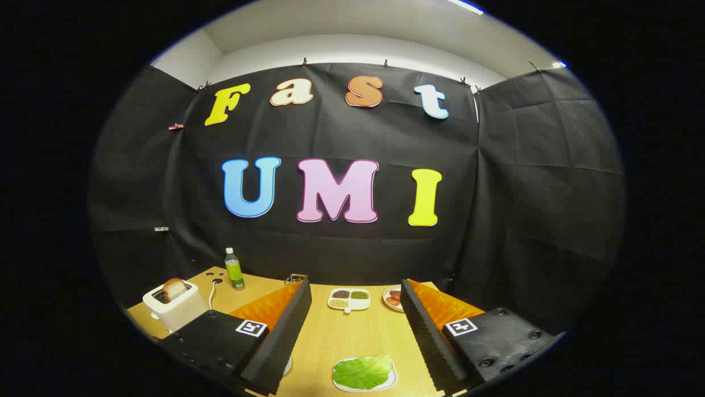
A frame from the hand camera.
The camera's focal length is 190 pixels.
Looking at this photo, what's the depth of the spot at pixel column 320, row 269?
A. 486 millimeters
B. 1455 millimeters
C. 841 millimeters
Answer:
C
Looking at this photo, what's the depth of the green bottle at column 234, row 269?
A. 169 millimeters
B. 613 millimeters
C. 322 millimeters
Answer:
B
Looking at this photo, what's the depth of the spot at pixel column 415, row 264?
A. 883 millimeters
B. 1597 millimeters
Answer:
A
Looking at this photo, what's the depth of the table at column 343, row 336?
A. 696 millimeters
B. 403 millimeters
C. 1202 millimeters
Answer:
B
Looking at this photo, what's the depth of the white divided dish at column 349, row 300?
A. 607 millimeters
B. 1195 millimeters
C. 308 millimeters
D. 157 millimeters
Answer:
A
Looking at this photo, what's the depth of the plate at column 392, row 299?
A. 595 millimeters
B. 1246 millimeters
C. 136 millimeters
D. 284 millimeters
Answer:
A
